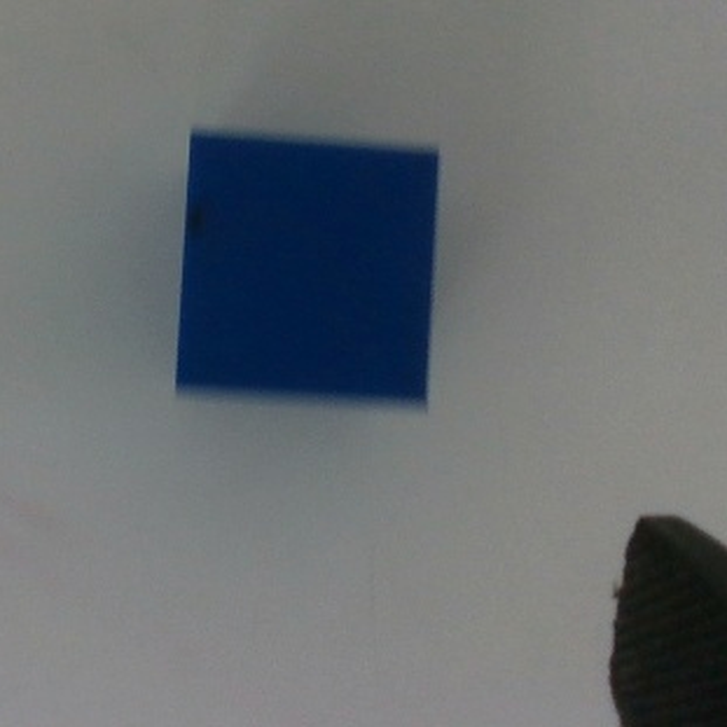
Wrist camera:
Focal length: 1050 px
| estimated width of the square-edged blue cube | 0.048 m. |
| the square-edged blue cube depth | 0.206 m. |
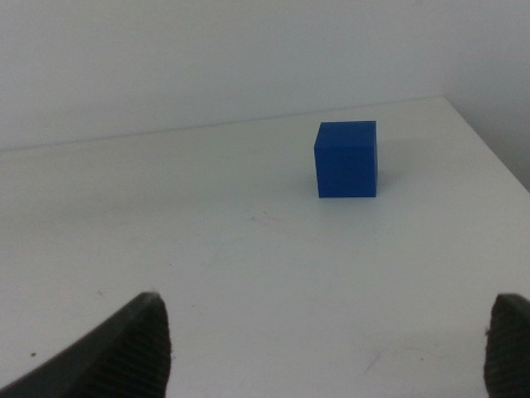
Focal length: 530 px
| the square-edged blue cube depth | 0.436 m. |
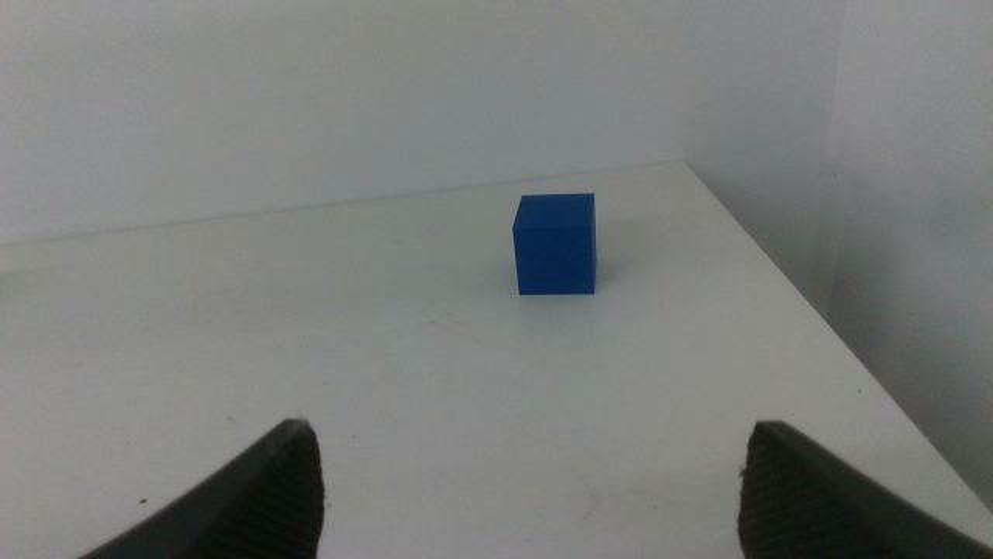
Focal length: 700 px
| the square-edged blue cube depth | 0.437 m. |
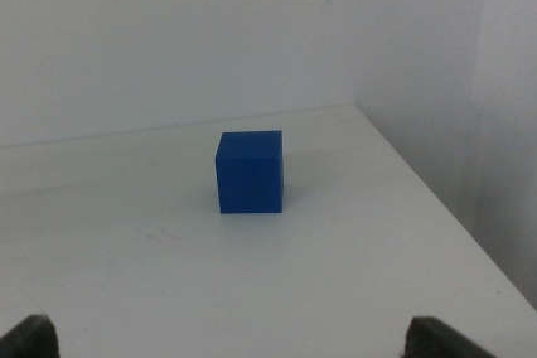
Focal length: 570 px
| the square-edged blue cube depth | 0.436 m. |
